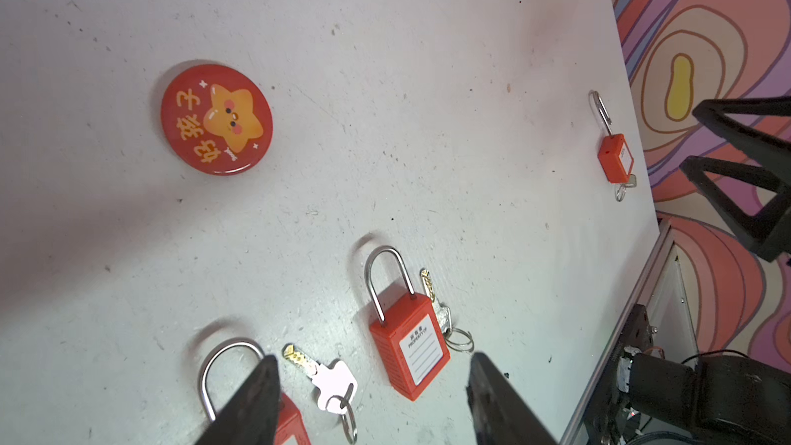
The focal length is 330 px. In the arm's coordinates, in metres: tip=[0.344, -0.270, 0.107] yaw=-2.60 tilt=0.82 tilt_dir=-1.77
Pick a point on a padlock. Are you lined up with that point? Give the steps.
Padlock: pixel (410, 347)
Spot straight below the gripper: (262, 309)
Offset right in the image ≈ 0.084 m
Offset up in the image ≈ -0.029 m
Image right, in the arm's axes = (cos(yaw), sin(yaw)) = (cos(-2.60), sin(-2.60)) = (-0.857, -0.516)
Image up, in the arm's axes = (-sin(yaw), cos(yaw)) = (0.516, -0.857)
Move = offset right · image right + offset up · image up = 0.084 · (-0.857, -0.516) + (-0.029) · (0.516, -0.857) = (-0.087, -0.018) m
Target = tip + move = (0.344, -0.270) + (-0.087, -0.018) = (0.257, -0.288) m
Length of the move = √((-0.087)² + (-0.018)²) = 0.089 m
Lined up (within 0.02 m)? 0.089 ≥ 0.02, so no
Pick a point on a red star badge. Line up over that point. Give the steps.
Red star badge: pixel (216, 118)
Spot straight below the gripper: (262, 309)
Offset right in the image ≈ -0.026 m
Offset up in the image ≈ 0.087 m
Image right, in the arm's axes = (cos(yaw), sin(yaw)) = (cos(-2.60), sin(-2.60)) = (-0.857, -0.516)
Image up, in the arm's axes = (-sin(yaw), cos(yaw)) = (0.516, -0.857)
Move = offset right · image right + offset up · image up = -0.026 · (-0.857, -0.516) + 0.087 · (0.516, -0.857) = (0.067, -0.061) m
Target = tip + move = (0.344, -0.270) + (0.067, -0.061) = (0.411, -0.331) m
Length of the move = √(0.067² + (-0.061)²) = 0.091 m
Lined up already (within 0.02 m)? 0.091 ≥ 0.02, so no
